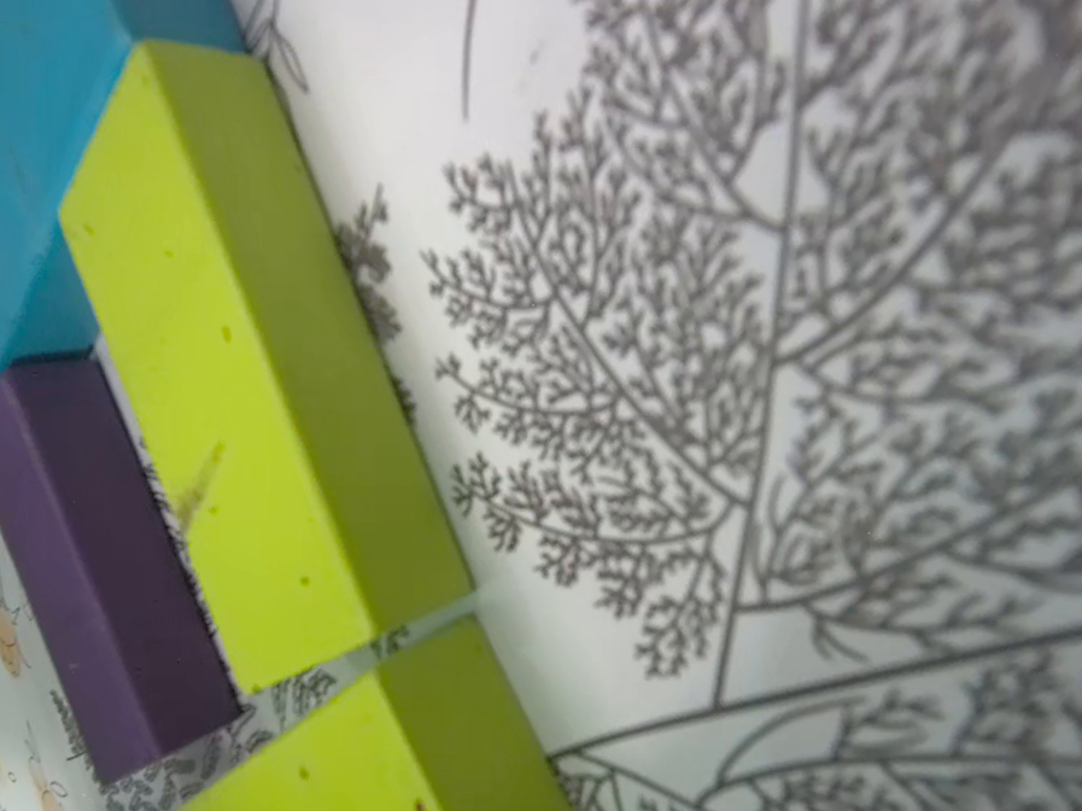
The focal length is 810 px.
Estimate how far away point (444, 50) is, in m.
0.07
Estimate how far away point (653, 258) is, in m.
0.06
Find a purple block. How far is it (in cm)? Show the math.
Position in the image: (148, 689)
Edge pixels: (16, 365), (172, 750)
Size in pixels = √((172 − 16)² + (750 − 365)²) = 415 px
Actual size ≈ 5.5 cm
Distance = focal length × actual size ÷ size in pixels = 810 × 5.5 ÷ 415 = 10.7 cm
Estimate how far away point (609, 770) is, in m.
0.08
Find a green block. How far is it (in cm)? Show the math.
Position in the image: (286, 459)
Edge pixels: (128, 63), (358, 644)
Size in pixels = √((358 − 128)² + (644 − 63)²) = 625 px
Actual size ≈ 5.4 cm
Distance = focal length × actual size ÷ size in pixels = 810 × 5.4 ÷ 625 = 7.0 cm
